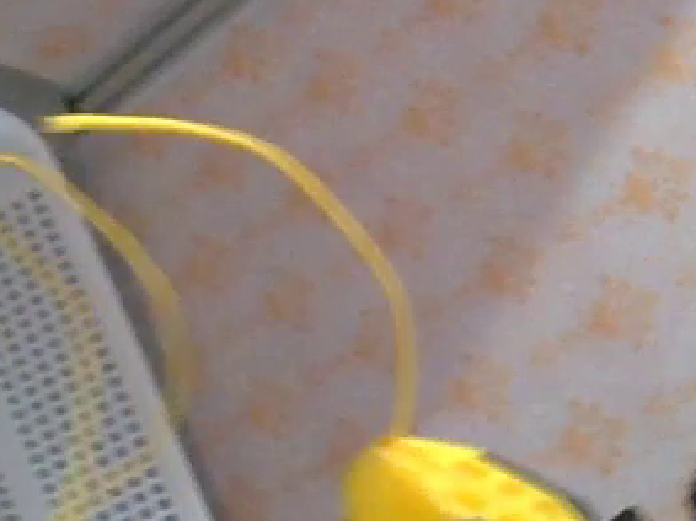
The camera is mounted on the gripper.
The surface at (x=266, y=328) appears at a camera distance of 33.3 inches.
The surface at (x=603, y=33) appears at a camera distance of 28.6 inches.
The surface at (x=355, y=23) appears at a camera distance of 32.5 inches.
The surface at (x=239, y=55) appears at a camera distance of 34.6 inches.
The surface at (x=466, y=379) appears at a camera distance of 29.7 inches.
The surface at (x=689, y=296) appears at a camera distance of 26.8 inches.
